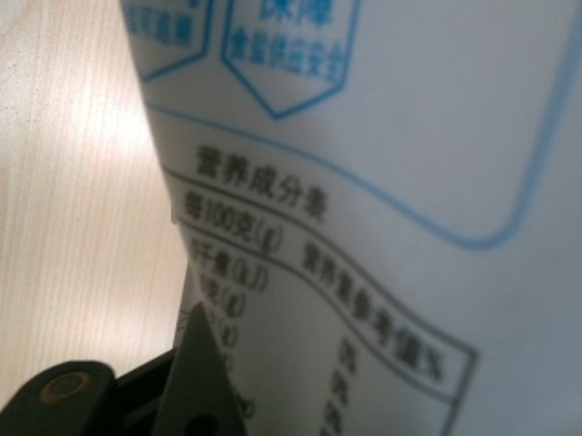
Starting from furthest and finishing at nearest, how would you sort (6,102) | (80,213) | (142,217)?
1. (142,217)
2. (80,213)
3. (6,102)

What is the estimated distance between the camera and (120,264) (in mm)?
322

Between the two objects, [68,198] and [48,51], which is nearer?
[48,51]

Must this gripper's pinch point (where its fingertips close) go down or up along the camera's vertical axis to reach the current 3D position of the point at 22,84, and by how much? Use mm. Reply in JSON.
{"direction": "up", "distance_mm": 67}

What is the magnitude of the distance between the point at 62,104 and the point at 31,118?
24 mm

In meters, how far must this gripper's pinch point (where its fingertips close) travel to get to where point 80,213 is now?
0.20

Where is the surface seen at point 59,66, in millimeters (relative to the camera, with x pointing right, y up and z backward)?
(-114, 75, -202)

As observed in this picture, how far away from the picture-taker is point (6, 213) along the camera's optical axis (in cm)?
18.8

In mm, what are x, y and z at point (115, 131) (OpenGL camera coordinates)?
(-117, 58, -272)

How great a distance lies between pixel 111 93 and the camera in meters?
0.26

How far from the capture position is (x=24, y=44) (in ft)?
0.58

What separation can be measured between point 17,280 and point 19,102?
0.09 m

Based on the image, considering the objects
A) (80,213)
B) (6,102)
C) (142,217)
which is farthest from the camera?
(142,217)

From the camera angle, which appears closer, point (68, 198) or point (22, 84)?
point (22, 84)

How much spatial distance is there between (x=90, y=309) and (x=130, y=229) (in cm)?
7.0

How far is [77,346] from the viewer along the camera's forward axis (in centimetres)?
27.6

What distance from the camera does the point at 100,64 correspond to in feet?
0.78

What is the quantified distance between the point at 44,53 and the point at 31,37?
0.01 metres

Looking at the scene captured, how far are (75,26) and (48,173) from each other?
77 mm

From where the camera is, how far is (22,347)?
221 millimetres

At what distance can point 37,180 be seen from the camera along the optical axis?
0.670ft

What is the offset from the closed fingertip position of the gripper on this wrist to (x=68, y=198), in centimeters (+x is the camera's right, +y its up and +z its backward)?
(-14.4, 2.0, -12.3)

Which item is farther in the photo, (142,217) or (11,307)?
(142,217)

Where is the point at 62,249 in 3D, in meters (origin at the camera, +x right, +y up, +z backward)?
(-0.134, -0.019, -0.240)

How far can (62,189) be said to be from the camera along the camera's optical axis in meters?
0.23

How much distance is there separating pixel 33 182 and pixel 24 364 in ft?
0.34
